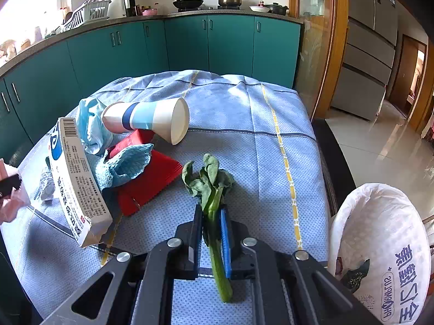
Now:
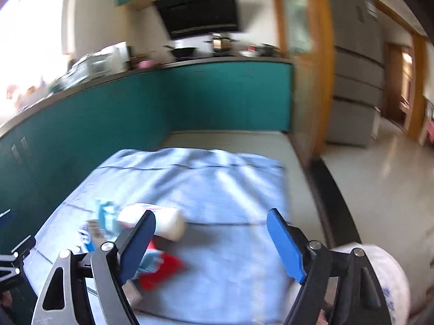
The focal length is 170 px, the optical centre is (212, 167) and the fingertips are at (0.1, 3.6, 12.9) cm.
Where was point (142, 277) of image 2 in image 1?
[122, 189]
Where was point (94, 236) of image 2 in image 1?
[65, 134]
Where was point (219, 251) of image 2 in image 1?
[235, 158]
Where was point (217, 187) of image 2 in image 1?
[228, 99]
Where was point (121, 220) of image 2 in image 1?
[105, 115]
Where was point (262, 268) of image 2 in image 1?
[293, 183]
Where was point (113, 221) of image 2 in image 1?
[96, 119]
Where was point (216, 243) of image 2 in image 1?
[230, 150]
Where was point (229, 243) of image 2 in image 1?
[247, 151]
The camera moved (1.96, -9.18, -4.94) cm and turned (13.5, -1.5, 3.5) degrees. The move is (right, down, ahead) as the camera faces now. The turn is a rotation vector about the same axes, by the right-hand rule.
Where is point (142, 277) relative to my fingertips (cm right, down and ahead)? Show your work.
Same point in image 1: (122, 189)
Lens distortion: too large to triangulate
Estimated depth ~ 17.9 cm
Right of the camera ~ -9.4 cm
Down from the camera ~ 14.9 cm
Offset = (right, down, depth) - fingertips = (-9.4, 14.9, 17.9) - (0.1, 3.6, 12.9) = (-9.5, 11.3, 5.0) cm
Between the fingers? no
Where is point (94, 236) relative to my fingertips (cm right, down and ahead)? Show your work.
Same point in image 1: (65, 134)
Lens distortion: too large to triangulate
Estimated depth ~ 17.7 cm
Right of the camera ~ -16.3 cm
Down from the camera ~ 9.6 cm
Offset = (right, down, depth) - fingertips = (-16.3, 9.6, 17.7) - (0.1, 3.6, 12.9) = (-16.4, 6.0, 4.8) cm
Between the fingers? no
